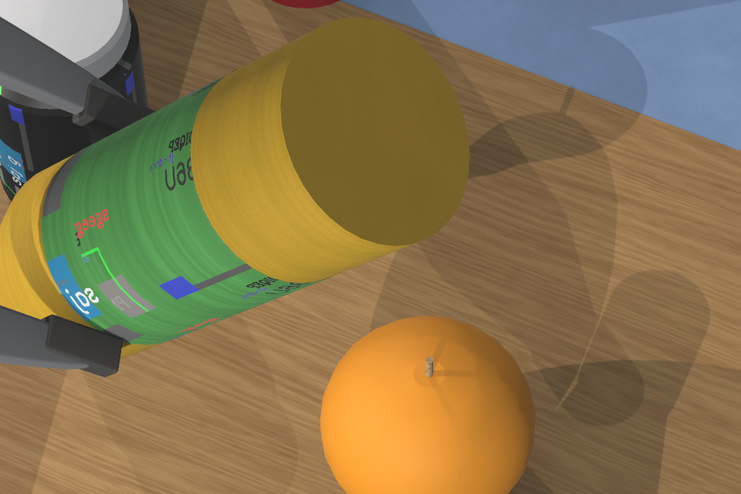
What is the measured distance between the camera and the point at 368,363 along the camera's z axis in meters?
0.940

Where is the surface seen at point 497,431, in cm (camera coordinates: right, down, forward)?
(4.5, 6.5, 93.1)

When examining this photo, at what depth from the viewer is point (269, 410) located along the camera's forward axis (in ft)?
3.300

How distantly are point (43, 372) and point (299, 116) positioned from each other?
39.3 centimetres

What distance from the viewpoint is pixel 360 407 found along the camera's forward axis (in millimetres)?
932

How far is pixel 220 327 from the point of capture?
1.026 m

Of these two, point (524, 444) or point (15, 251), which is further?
point (524, 444)

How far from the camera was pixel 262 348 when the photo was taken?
102.0 cm

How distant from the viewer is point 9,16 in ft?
3.191

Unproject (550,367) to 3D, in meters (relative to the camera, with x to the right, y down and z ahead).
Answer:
(0.070, 0.047, 1.016)

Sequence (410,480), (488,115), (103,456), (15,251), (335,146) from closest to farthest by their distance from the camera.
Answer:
(335,146) < (15,251) < (410,480) < (103,456) < (488,115)

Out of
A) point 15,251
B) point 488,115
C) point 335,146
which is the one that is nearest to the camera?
point 335,146

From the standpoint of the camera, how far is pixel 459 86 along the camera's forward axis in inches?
42.81

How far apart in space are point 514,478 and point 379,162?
1.019 ft

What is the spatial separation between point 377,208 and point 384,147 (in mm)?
17

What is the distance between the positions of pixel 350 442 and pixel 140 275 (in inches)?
9.70

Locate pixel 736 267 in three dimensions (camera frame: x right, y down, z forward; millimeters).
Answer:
(145, 8, 1039)

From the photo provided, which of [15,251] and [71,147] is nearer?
[15,251]

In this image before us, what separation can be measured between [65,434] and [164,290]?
31.0cm

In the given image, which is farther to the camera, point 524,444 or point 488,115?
point 488,115

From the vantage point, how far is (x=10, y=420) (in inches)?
39.52

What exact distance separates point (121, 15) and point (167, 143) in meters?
0.297

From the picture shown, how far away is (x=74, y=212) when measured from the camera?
71.7 centimetres
